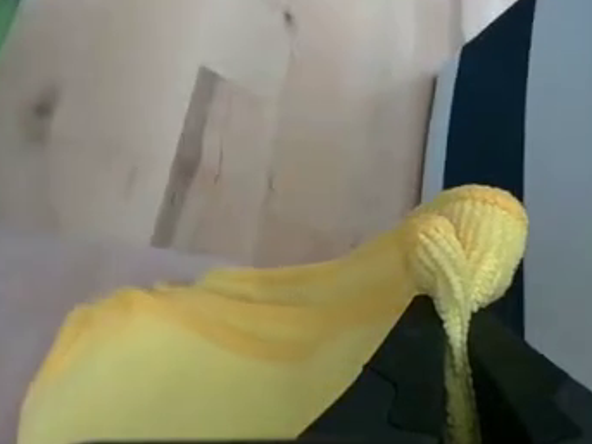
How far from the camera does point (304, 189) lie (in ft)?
0.894

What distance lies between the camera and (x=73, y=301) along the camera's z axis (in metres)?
0.203

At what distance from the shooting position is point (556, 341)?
0.176 meters

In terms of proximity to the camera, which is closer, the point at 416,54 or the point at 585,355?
the point at 585,355

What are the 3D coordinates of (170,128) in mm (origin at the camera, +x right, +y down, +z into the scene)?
(-50, -38, 242)

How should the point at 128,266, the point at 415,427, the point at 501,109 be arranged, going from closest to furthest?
the point at 415,427
the point at 128,266
the point at 501,109

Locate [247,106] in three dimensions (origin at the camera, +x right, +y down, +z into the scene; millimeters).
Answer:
(-21, -54, 268)

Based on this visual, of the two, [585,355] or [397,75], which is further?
[397,75]

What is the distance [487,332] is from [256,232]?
172mm

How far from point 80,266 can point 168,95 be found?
0.082m

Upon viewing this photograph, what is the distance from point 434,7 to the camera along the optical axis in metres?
0.382

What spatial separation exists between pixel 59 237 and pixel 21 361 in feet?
0.138

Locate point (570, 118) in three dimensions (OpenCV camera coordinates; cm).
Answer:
(11.2, -4.3, 21.4)

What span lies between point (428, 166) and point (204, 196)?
14.0 cm

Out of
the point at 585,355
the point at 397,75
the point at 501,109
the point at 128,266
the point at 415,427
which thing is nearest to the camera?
the point at 415,427

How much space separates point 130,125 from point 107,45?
34 millimetres

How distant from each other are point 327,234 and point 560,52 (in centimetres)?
13.8

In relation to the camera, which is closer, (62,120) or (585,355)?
(585,355)

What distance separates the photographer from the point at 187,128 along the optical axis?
246mm

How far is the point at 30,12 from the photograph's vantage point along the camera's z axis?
224 mm

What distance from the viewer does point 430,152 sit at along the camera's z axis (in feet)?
1.061

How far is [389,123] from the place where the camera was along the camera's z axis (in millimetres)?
321

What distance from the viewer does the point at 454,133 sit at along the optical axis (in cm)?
30.3
